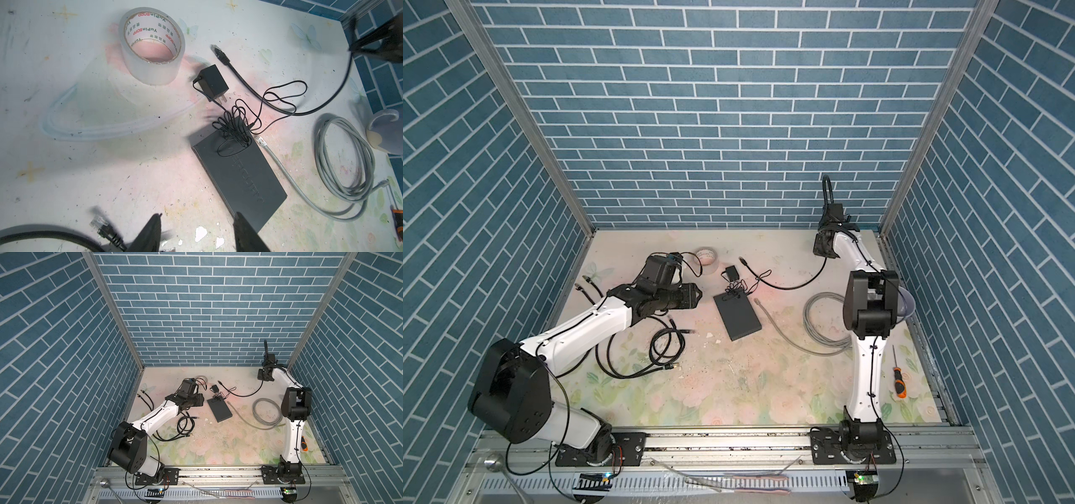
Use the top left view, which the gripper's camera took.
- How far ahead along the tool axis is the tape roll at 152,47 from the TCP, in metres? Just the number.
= 0.228
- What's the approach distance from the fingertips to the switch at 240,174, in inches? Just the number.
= 4.6
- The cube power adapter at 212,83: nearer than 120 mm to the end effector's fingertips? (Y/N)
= N
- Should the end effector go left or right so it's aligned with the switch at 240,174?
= right
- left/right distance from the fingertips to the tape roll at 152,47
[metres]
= 0.073 left
